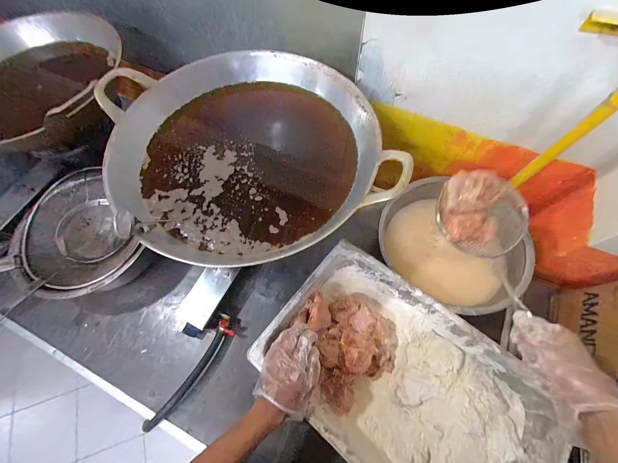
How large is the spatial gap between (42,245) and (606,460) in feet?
3.727

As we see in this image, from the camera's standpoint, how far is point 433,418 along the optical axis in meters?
0.524

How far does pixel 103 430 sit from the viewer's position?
1.293 m

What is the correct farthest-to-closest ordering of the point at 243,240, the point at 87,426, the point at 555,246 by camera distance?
1. the point at 87,426
2. the point at 555,246
3. the point at 243,240

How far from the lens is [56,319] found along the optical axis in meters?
0.649

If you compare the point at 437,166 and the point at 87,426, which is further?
the point at 87,426

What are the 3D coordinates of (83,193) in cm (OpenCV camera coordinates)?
(-59.6, -10.1, 69.6)

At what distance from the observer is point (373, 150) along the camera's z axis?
52.7cm

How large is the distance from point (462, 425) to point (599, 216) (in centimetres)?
50.5

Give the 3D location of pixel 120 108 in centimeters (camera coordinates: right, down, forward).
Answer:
(-40.3, -26.2, 56.3)

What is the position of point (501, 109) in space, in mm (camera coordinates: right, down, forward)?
(440, -280, 604)

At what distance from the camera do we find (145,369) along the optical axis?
643 mm

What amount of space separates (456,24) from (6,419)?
2424mm

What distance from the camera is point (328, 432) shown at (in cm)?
46.0

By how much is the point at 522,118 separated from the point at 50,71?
4.136 ft

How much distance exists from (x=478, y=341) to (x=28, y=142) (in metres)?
1.146

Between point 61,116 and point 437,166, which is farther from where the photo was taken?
point 437,166

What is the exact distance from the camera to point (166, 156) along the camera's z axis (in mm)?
584

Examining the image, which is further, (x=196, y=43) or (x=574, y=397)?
(x=196, y=43)

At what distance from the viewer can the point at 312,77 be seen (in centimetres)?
63.7

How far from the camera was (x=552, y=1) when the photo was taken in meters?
0.449

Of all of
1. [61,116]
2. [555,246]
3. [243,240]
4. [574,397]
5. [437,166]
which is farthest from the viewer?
[437,166]

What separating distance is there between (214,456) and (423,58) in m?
0.839
